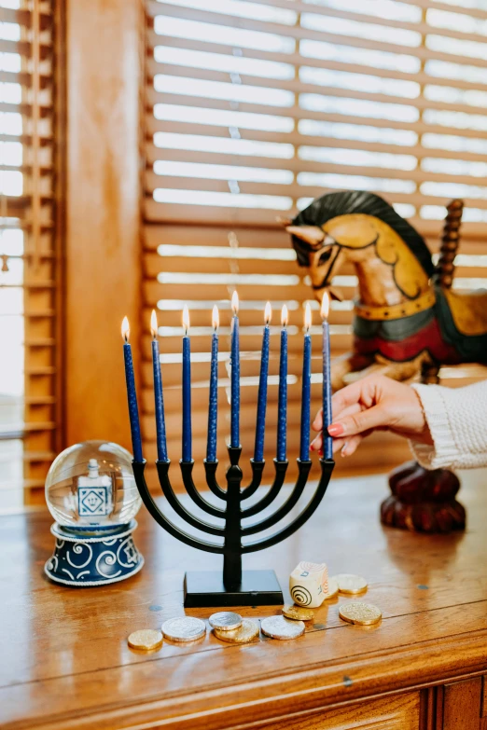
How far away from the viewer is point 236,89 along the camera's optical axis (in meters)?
1.52

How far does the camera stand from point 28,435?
1.44 meters

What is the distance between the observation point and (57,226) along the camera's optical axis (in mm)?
1415

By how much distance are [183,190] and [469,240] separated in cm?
78

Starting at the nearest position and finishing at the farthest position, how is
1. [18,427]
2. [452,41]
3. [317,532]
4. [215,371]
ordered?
[215,371]
[317,532]
[18,427]
[452,41]

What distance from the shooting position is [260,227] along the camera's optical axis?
1580mm

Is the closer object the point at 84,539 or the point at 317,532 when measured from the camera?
the point at 84,539

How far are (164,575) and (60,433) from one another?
0.53 metres

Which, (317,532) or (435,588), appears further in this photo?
(317,532)

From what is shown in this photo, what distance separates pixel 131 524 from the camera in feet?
3.35

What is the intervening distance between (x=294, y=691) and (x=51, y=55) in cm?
123

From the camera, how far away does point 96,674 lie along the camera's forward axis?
0.74m

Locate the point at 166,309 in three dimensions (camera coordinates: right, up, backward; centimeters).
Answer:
(-17, 12, -152)

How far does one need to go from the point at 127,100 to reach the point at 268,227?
41cm

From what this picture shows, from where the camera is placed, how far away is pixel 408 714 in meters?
0.83

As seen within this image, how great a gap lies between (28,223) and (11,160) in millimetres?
125

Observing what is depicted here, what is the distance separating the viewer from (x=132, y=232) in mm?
1459

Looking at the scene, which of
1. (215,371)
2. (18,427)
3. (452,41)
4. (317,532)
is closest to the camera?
(215,371)

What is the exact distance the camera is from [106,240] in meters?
1.44

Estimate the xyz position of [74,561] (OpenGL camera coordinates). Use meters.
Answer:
(-0.24, -0.28, -0.97)

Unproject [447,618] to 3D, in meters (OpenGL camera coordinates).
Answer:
(0.26, -0.33, -0.89)

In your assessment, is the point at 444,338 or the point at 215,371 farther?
the point at 444,338

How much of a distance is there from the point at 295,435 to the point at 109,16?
983mm
